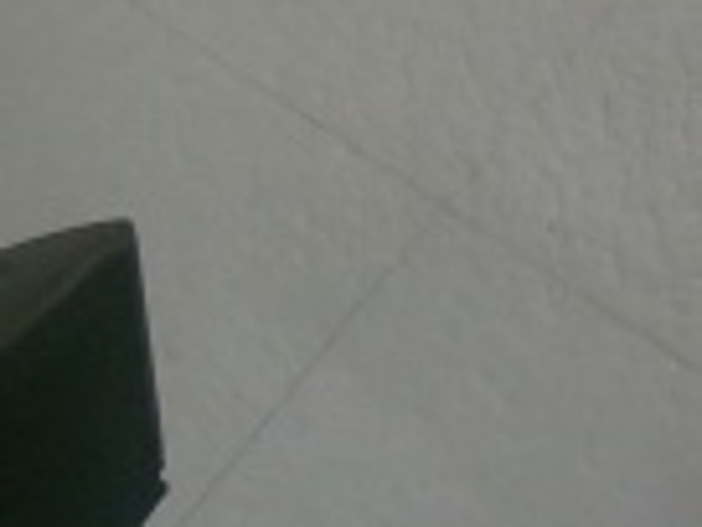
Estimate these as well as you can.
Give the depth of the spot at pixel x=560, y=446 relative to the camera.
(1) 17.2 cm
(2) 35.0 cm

1

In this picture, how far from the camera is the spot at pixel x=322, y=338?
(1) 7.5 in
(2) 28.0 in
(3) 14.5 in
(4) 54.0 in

1

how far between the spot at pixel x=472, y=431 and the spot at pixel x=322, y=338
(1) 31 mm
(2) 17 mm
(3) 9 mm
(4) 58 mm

1

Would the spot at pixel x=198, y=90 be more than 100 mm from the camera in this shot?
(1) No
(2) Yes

2

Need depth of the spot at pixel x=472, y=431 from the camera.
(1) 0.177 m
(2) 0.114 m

1

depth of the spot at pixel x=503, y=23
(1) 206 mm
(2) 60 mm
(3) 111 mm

1

